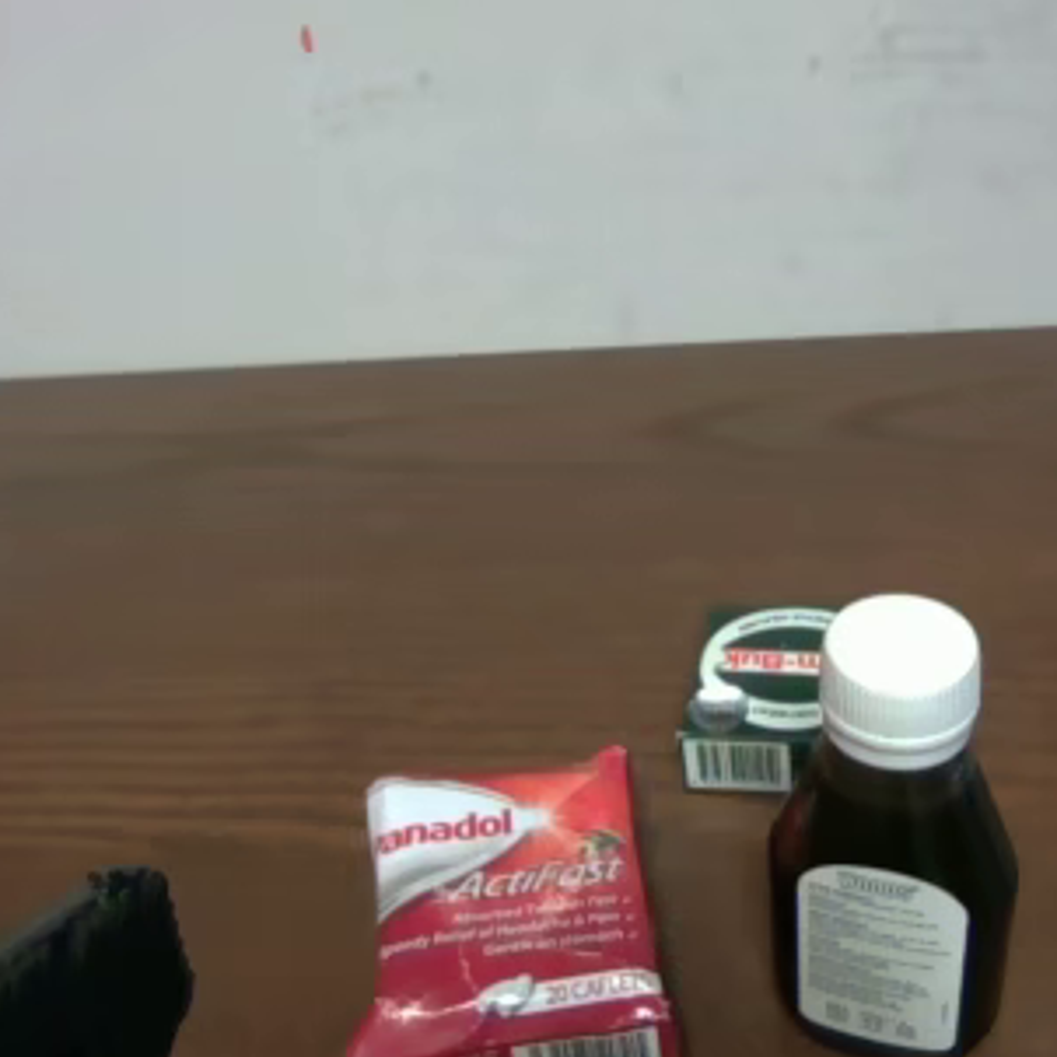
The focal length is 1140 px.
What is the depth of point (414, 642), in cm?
40.7
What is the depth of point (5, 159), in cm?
57.6
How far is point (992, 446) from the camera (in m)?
0.505
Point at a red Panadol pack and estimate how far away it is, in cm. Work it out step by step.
Position in the image: (516, 1034)
Opposite edges: (378, 963), (651, 924)
Span in pixels = sqrt((651 - 378)^2 + (963 - 924)^2) = 276 px
Real span ≈ 6.0 cm
Depth = focal length * real span / span in pixels = 1140 * 6.0 / 276 = 24.8 cm
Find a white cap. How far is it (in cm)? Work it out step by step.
Position in the image: (897, 642)
Opposite edges: (899, 596), (899, 768)
Span in pixels = 768 - 596 = 172 px
Real span ≈ 3.3 cm
Depth = focal length * real span / span in pixels = 1140 * 3.3 / 172 = 21.9 cm
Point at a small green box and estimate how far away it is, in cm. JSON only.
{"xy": [747, 729], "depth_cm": 32.5}
